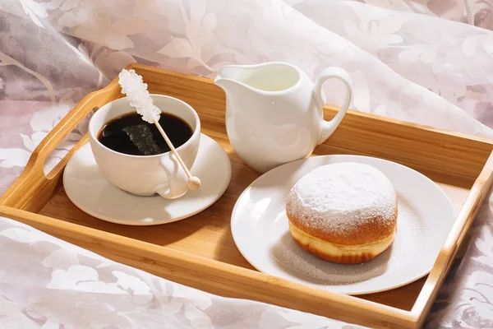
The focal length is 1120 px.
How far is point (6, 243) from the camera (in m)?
0.880
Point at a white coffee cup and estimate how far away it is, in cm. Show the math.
Pixel: (145, 165)
Edge pixels: (89, 139), (192, 163)
Size in pixels = √((192 - 89)² + (163 - 139)²) = 106 px
Physical size ≈ 8.8 cm
Depth = focal length · physical size / size in pixels = 1120 · 8.8 / 106 = 93.0 cm
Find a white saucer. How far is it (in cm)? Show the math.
Pixel: (321, 274)
Edge pixels: (231, 228), (448, 231)
Size in pixels = √((448 - 231)² + (231 - 228)²) = 217 px
Physical size ≈ 17.6 cm
Depth = focal length · physical size / size in pixels = 1120 · 17.6 / 217 = 90.8 cm
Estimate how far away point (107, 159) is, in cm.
92.5
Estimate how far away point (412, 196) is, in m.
0.948
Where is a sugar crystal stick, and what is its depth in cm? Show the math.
Pixel: (149, 113)
Edge pixels: (122, 70), (197, 188)
Size in pixels = √((197 - 122)² + (188 - 70)²) = 140 px
Physical size ≈ 11.7 cm
Depth = focal length · physical size / size in pixels = 1120 · 11.7 / 140 = 93.6 cm
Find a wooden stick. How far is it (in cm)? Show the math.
Pixel: (191, 178)
Edge pixels: (154, 118), (197, 188)
Size in pixels = √((197 - 154)² + (188 - 118)²) = 82 px
Physical size ≈ 6.7 cm
Depth = focal length · physical size / size in pixels = 1120 · 6.7 / 82 = 91.5 cm
